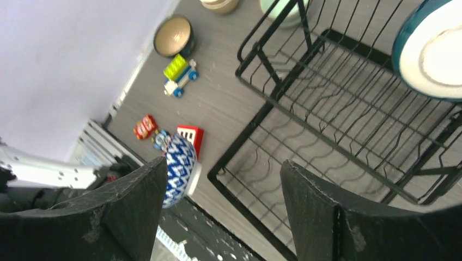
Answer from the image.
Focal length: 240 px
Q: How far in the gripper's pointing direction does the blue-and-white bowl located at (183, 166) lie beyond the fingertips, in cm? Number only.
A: 8.7
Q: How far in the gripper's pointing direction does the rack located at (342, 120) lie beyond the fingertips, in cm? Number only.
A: 24.3
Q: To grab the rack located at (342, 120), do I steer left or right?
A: right
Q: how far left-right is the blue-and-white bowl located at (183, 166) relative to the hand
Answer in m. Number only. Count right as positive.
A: -0.056
